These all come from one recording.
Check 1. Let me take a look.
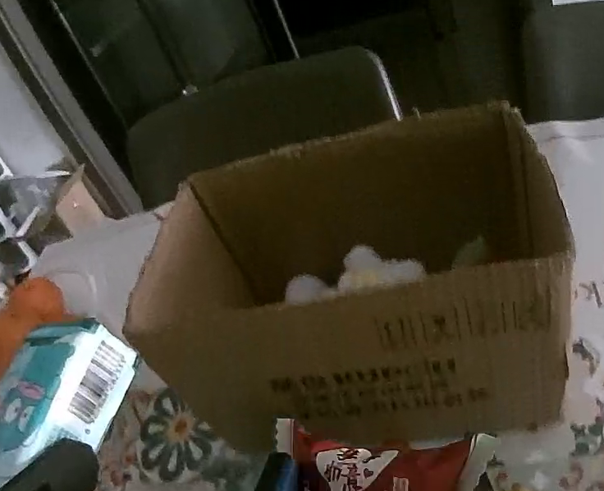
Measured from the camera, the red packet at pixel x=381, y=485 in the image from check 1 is ninety-eight millimetres away.
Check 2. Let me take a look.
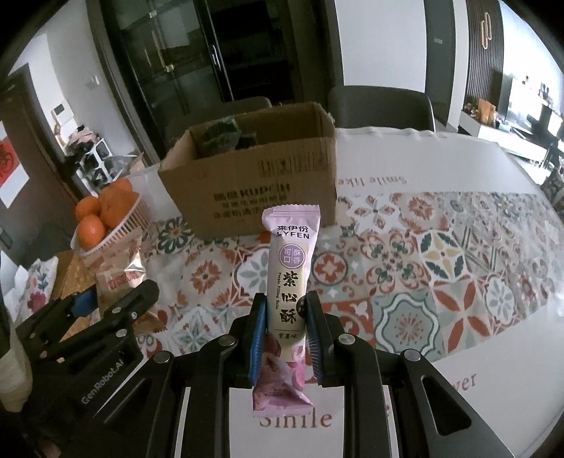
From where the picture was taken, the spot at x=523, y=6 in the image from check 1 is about one thousand two hundred fifty-one millimetres away.
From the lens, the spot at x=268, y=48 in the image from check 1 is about one thousand four hundred eighty-two millimetres away.
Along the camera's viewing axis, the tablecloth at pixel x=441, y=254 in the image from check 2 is two hundred seventy-five millimetres out.
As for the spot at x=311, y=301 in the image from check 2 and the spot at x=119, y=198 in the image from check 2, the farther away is the spot at x=119, y=198 in the image from check 2.
